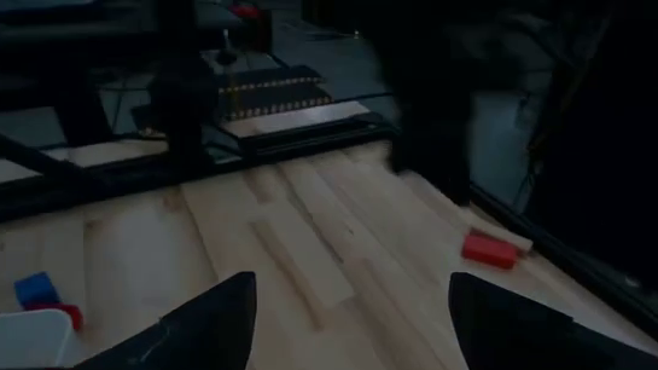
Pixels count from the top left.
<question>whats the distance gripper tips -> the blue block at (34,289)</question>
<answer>about 42.0 cm</answer>
